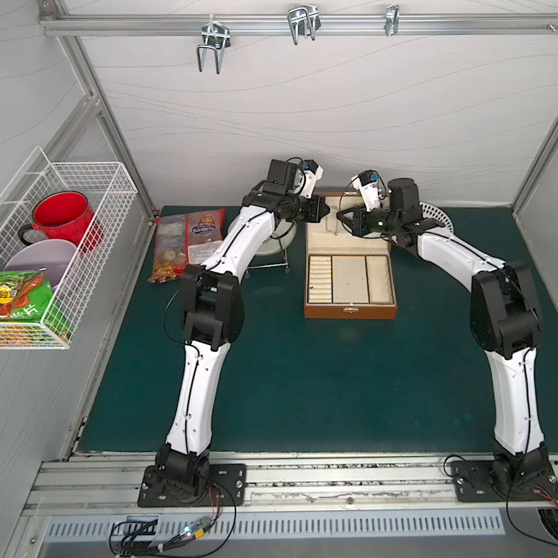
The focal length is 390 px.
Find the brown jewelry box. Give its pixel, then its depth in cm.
(349, 276), 99.9 cm
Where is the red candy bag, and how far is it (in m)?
(182, 240), 1.095 m
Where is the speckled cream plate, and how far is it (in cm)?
(282, 234), 90.4 cm
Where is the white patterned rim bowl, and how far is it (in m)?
(428, 211), 1.201 m
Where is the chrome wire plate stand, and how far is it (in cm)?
(285, 264), 106.8 cm
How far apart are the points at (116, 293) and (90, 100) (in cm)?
51.4
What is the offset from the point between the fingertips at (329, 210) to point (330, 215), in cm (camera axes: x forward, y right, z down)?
0.8, 0.3, 1.3
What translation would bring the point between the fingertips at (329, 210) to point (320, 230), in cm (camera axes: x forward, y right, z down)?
4.2, -2.4, 5.2
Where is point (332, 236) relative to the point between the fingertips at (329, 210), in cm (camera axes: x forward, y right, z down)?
5.0, 1.0, 6.7
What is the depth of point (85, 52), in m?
0.879
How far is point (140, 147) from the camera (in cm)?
108.1
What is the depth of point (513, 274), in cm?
62.1
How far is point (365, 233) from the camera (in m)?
0.902
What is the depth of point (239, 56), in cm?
88.5
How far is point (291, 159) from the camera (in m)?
0.899
